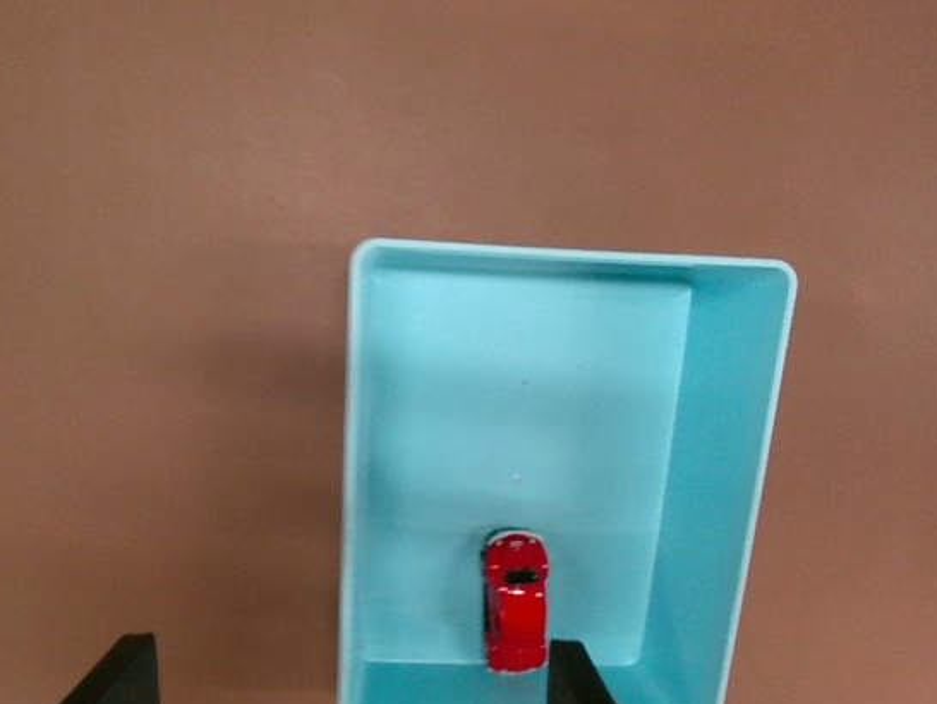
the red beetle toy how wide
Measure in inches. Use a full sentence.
Measured across, the red beetle toy comes to 1.7 in.
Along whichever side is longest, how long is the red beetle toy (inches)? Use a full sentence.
At its longest, the red beetle toy measures roughly 4.1 in.
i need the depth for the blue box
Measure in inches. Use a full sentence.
The blue box has a depth from the camera of 18.3 in.
